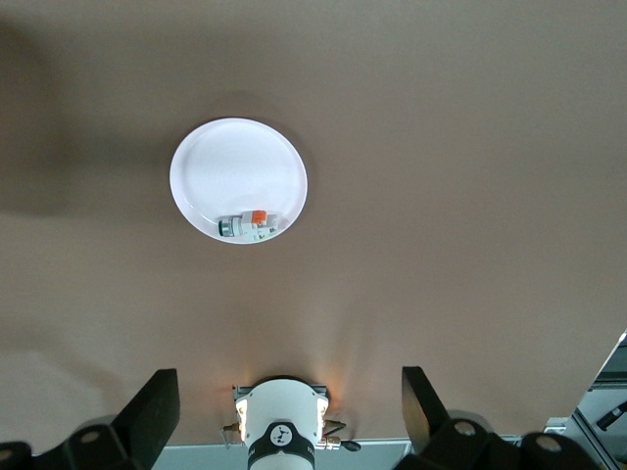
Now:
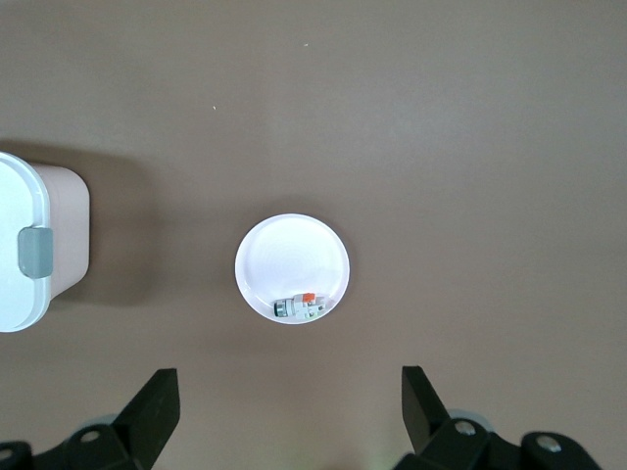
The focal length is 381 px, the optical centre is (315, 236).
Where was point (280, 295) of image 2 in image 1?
[226, 211]
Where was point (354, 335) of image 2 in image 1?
[308, 254]
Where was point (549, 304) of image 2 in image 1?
[513, 229]
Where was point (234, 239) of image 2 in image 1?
[166, 144]
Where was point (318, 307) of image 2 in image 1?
[270, 229]
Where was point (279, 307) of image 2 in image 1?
[225, 226]
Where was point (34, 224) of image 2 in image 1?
out of view
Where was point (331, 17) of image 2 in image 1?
out of view
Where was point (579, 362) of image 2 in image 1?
[526, 283]
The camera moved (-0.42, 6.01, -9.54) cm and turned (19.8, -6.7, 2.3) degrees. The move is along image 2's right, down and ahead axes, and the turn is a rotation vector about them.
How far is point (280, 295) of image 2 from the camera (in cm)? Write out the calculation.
Same point in image 1: (226, 211)
Lens distortion: small
Corrected for the turn = (226, 211) rotated by (-19.8, 6.7, -2.3) degrees = (272, 348)
Shift in y = 348 - 295 = 53 px
Pixels from centre = 348 - 236 = 112 px
Depth = (focal length * move down - pixels from centre * move ahead) / shift = (381 * 6.01 - 112 * (-9.54)) / 53 = (2289.81 - (-1068.48)) / 53 = 3358.29 / 53 = 63.4 cm
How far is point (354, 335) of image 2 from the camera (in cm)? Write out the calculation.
Same point in image 1: (308, 254)
Lens distortion: small
Corrected for the turn = (308, 254) rotated by (-19.8, 6.7, -2.3) degrees = (358, 394)
Shift in y = 394 - 335 = 59 px
Pixels from centre = 394 - 236 = 158 px
Depth = (focal length * move down - pixels from centre * move ahead) / shift = (381 * 6.01 - 158 * (-9.54)) / 59 = (2289.81 - (-1507.32)) / 59 = 3797.13 / 59 = 64.4 cm
